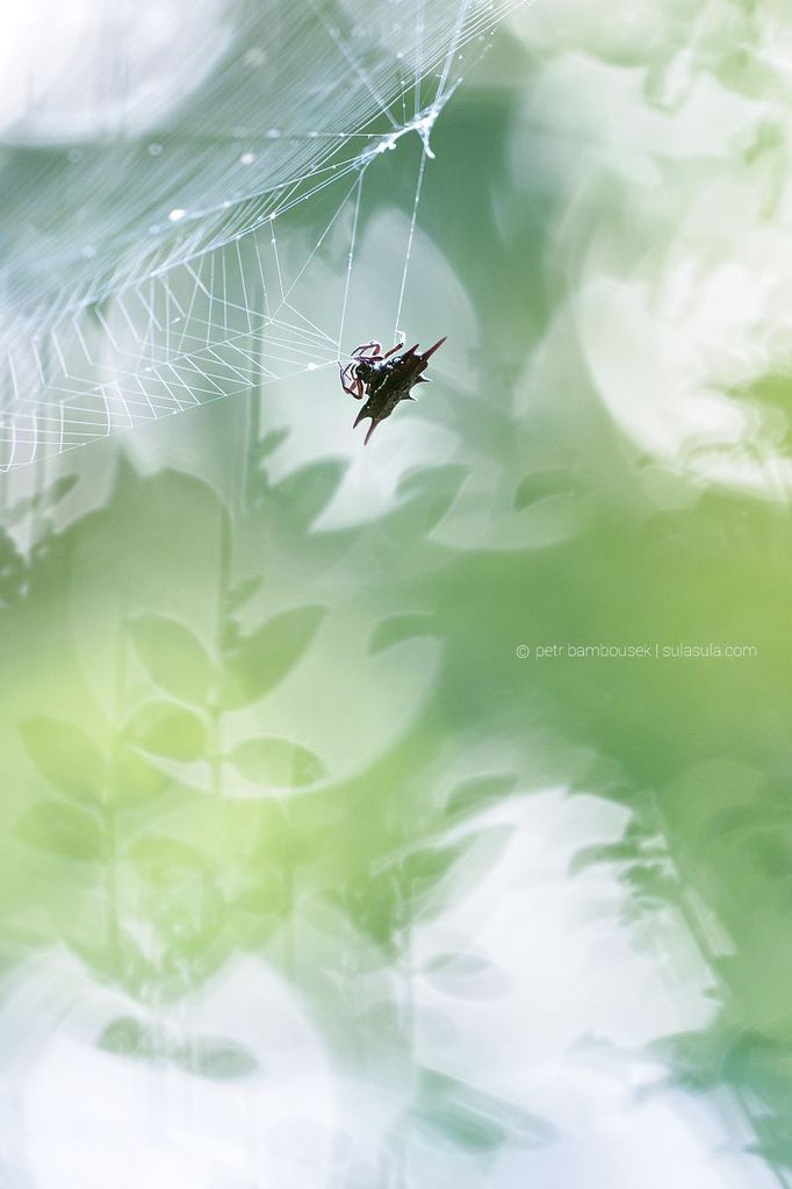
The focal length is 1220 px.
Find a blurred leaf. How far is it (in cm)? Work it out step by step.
Position in the image: (475, 1116)
Opposite edges: (418, 1096), (555, 1139)
Apparent span = sqrt((555 - 418)^2 + (1139 - 1096)^2) = 144 px
True span: about 3.5 cm
Distance = focal length * true span / apparent span = 1220 * 3.5 / 144 = 29.7 cm
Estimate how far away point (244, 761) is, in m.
0.320
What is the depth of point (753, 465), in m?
0.323
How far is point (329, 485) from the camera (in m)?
0.325
